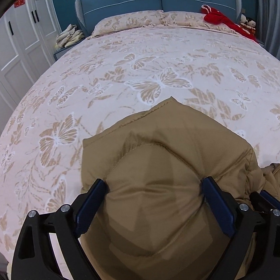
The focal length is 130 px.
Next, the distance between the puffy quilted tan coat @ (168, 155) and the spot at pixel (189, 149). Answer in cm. 1.8 centimetres.
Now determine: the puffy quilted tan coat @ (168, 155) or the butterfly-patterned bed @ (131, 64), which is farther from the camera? The butterfly-patterned bed.
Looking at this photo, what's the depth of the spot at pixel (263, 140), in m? 0.177 metres.
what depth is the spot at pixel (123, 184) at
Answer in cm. 9.8 centimetres.
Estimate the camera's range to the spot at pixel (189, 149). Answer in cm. 10.2 centimetres.
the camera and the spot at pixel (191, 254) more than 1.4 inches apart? Yes.
